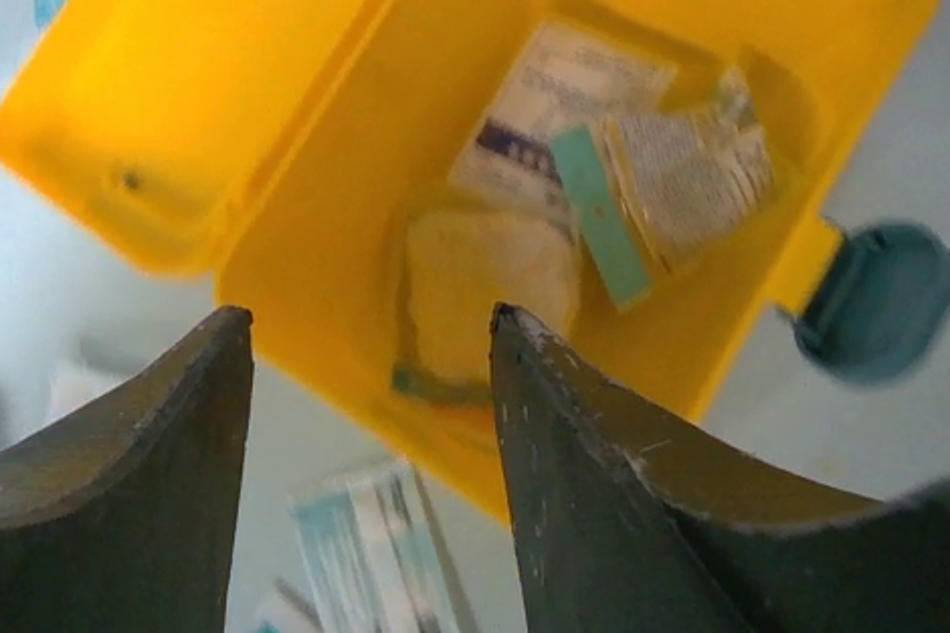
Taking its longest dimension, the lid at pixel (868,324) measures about 1.9 inches.
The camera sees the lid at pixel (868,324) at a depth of 9.3 inches.
